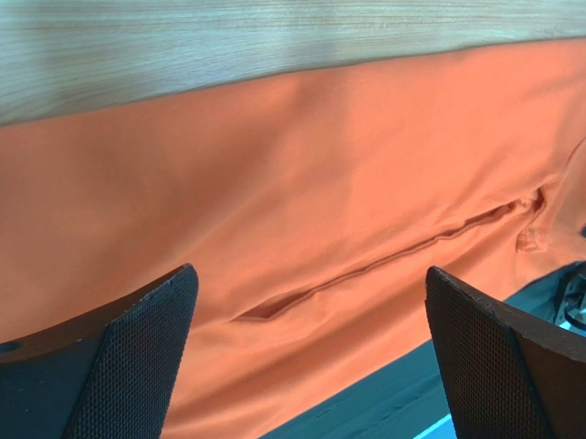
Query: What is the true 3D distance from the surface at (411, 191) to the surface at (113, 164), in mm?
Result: 166 mm
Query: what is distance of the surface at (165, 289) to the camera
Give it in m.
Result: 0.117 m
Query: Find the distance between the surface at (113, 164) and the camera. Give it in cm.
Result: 15.2 cm
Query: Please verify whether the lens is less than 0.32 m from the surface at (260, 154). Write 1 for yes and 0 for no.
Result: 1
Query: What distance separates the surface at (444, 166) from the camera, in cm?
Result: 24.9 cm
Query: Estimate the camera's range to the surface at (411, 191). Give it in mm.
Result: 241 mm
